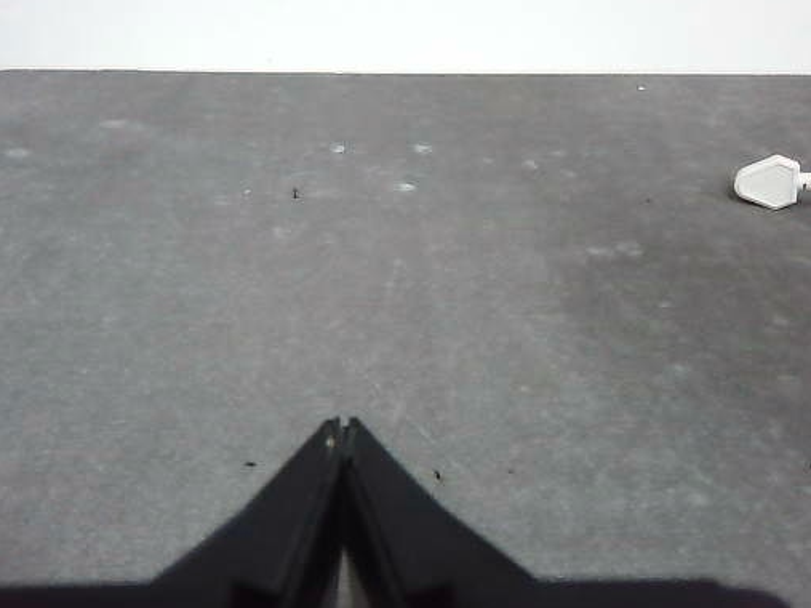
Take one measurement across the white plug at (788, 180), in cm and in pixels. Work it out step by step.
Real size ≈ 3.0 cm
Endpoints: (784, 156), (793, 203)
Apparent size = √((793 - 784)² + (203 - 156)²) = 48 px
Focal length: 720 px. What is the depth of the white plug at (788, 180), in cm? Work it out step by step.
Distance from the camera = focal length · real size / apparent size = 720 · 3.0 / 48 = 45.0 cm
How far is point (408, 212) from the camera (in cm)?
45.7
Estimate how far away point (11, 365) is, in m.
0.326
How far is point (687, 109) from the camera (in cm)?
62.4
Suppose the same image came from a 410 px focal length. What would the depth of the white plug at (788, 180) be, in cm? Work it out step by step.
Distance from the camera = focal length · real size / apparent size = 410 · 3.0 / 48 = 25.6 cm
